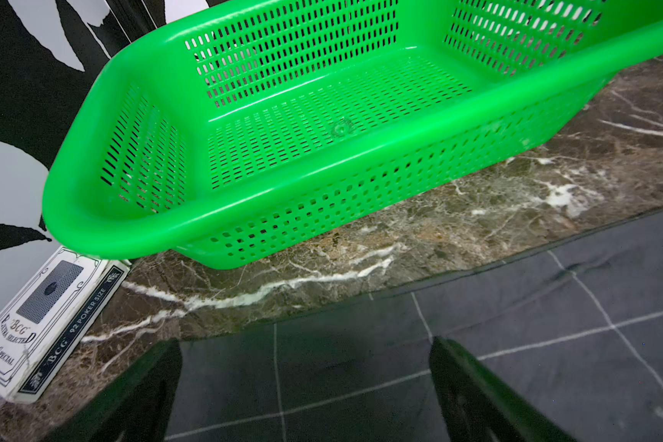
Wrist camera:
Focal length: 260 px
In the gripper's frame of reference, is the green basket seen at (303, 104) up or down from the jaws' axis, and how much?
51 millimetres up
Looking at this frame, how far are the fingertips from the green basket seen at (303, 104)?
262 millimetres
